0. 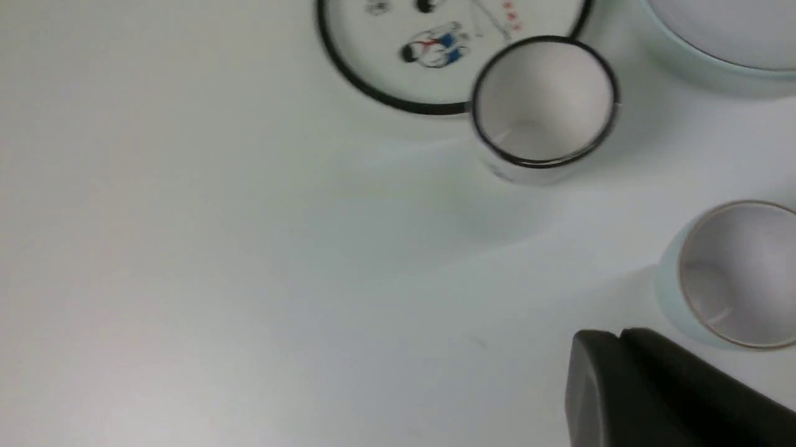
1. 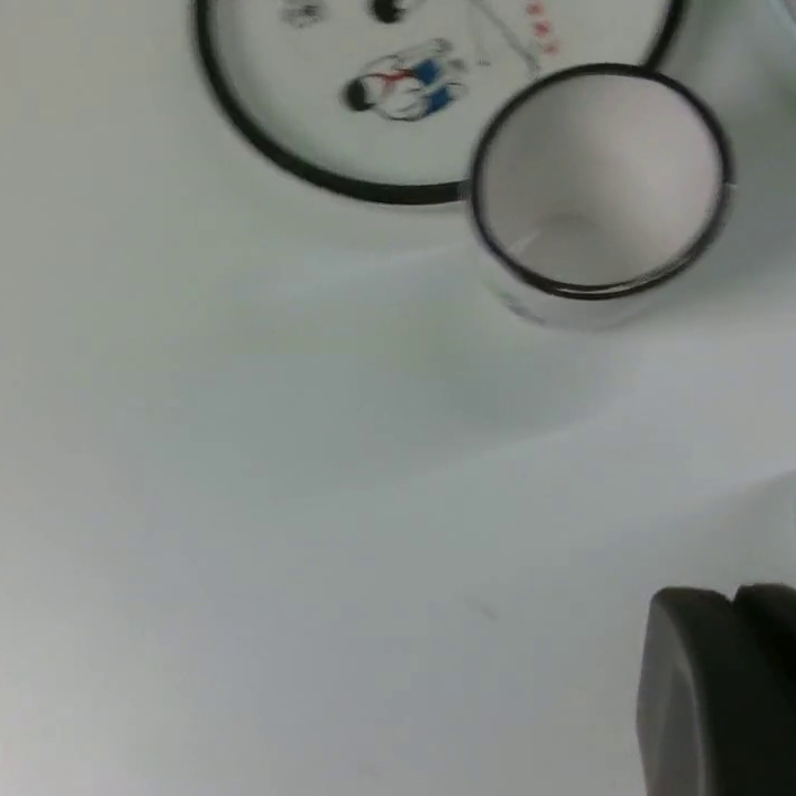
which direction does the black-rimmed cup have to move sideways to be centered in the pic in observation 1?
left
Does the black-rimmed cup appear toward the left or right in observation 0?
right
